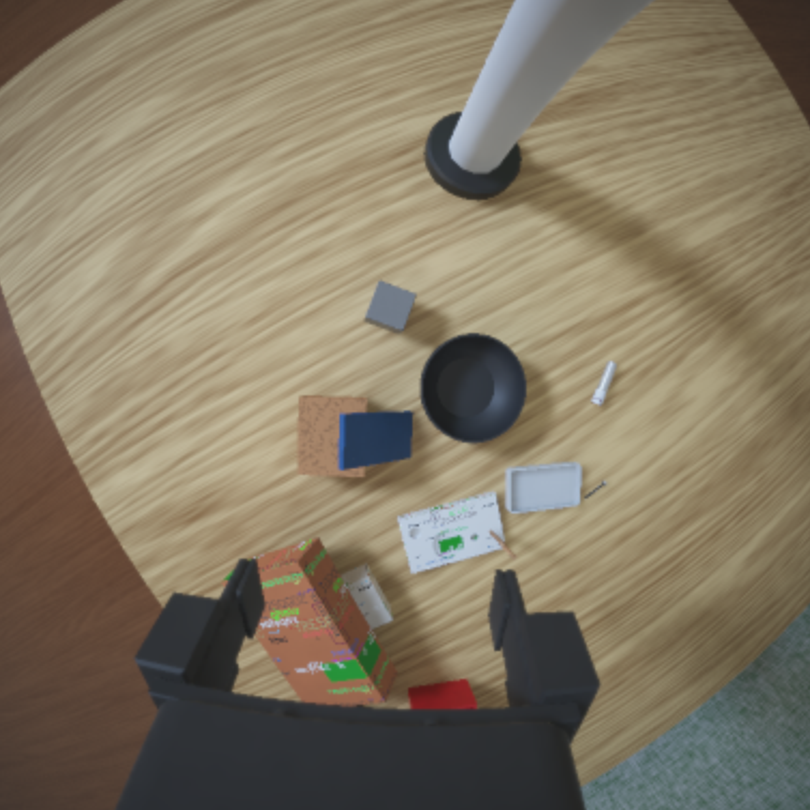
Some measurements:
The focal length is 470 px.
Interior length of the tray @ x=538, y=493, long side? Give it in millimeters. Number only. 70
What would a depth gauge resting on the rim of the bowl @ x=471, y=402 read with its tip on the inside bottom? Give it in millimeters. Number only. 29
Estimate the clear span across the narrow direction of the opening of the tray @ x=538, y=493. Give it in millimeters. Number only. 38
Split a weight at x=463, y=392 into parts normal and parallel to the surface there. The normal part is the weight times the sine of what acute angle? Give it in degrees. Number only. 90
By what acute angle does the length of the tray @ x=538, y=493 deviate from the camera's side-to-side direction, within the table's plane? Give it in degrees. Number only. 3
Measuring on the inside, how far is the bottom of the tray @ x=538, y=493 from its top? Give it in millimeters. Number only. 8
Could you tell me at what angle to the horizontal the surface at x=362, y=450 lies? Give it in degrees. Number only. 47
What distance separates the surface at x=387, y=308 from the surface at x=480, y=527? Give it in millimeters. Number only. 210
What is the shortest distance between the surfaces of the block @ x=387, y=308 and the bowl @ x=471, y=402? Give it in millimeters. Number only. 29
